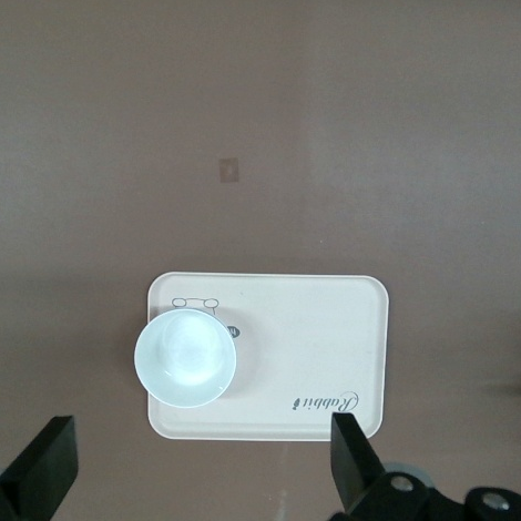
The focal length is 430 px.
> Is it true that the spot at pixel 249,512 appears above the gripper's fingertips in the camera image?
no
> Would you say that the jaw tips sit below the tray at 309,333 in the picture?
yes
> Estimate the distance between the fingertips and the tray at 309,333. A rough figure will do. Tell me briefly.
roughly 41 cm
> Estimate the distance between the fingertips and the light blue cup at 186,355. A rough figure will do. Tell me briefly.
roughly 39 cm
